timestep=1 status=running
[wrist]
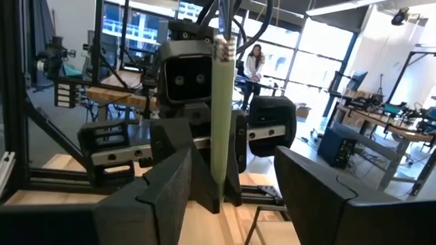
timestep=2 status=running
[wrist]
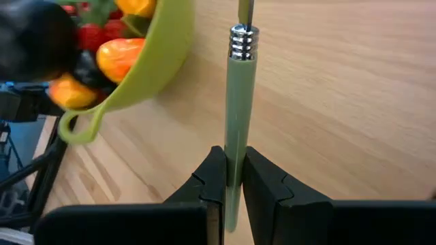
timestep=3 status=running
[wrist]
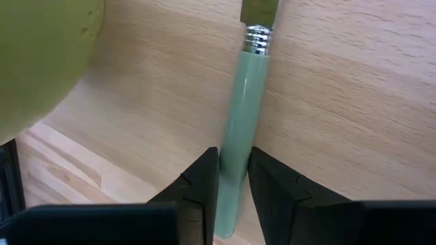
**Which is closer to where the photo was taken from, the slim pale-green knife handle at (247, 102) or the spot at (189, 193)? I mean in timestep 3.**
spot at (189, 193)

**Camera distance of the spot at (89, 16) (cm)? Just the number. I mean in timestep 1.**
340.2

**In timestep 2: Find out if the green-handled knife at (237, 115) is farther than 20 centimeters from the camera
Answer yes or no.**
No

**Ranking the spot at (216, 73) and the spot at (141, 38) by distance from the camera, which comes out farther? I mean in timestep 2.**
spot at (216, 73)

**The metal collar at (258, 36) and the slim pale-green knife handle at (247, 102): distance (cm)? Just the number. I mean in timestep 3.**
2.4

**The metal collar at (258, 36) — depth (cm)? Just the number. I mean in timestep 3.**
8.1

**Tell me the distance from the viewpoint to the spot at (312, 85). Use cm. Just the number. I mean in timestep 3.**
8.6

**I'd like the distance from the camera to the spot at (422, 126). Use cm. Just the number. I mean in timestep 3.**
7.6

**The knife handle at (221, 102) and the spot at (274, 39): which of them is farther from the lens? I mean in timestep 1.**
spot at (274, 39)

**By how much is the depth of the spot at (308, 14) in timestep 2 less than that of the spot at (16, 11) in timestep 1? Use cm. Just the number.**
29.8

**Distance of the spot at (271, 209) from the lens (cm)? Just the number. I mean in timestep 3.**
8.0

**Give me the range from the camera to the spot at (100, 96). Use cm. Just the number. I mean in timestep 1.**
146.8

